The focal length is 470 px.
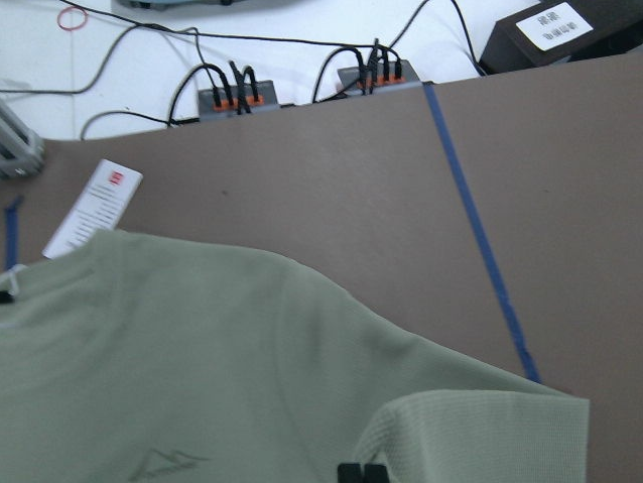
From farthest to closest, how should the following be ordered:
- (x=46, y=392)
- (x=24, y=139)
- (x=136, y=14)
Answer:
(x=136, y=14)
(x=24, y=139)
(x=46, y=392)

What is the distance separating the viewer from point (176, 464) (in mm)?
336

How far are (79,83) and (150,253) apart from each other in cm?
33.0

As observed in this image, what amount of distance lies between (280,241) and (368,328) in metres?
0.105

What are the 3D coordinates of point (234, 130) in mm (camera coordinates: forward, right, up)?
(445, -83, 106)

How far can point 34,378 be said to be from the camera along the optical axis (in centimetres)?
35.7

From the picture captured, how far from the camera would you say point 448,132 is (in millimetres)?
450

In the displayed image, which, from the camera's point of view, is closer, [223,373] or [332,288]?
[223,373]

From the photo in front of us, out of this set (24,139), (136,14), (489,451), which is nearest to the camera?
(489,451)

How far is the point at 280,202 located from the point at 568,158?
276 millimetres

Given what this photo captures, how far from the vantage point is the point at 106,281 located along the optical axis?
15.21 inches

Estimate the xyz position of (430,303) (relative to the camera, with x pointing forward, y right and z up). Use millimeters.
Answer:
(387, 91, -51)

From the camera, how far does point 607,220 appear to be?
41.9 cm

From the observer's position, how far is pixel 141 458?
33.7cm

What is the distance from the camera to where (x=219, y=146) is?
17.24 inches

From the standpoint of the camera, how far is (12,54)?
23.80 inches

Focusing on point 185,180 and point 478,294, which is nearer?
point 478,294

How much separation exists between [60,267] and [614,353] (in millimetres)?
459

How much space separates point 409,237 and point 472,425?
0.196 metres

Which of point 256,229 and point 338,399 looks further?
point 256,229

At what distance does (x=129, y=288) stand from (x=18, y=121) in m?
0.169

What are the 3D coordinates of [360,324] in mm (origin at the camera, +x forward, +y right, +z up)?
(379, 32, -67)

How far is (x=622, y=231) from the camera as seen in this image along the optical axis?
1.363 ft
